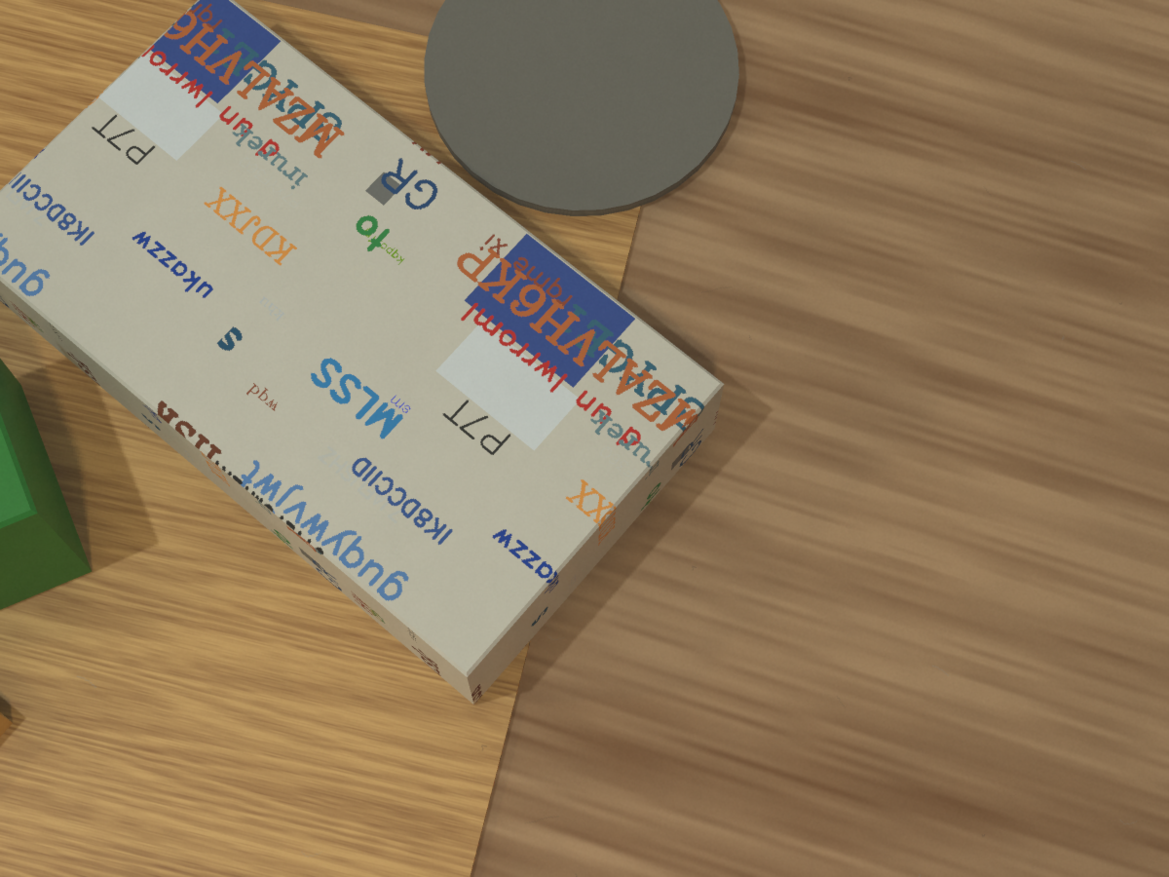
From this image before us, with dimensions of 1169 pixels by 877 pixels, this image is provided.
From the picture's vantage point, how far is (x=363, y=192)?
0.510 metres

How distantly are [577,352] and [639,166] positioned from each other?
0.257 feet

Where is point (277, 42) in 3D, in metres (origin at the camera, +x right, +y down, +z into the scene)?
(-0.082, -0.106, 0.524)

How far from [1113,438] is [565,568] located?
0.160m

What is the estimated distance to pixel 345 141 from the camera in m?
0.515

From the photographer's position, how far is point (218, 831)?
494 mm

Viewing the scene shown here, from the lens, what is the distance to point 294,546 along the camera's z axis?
0.507 m

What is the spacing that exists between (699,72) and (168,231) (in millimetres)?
159

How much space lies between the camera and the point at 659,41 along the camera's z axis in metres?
0.562

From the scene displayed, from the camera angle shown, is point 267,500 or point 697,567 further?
point 697,567

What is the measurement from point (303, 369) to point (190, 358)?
0.095ft

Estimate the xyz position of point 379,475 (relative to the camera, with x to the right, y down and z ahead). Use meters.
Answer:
(-0.051, 0.009, 0.486)

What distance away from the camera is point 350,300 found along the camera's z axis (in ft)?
1.642

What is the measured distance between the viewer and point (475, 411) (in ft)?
1.611

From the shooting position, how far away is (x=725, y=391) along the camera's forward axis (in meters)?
0.535

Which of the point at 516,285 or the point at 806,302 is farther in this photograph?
the point at 806,302

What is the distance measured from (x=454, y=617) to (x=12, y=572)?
0.114 meters

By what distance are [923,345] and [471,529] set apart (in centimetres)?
14.4

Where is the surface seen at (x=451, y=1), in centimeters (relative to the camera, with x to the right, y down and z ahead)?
(-3.9, -12.7, 56.6)

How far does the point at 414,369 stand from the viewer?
495 mm
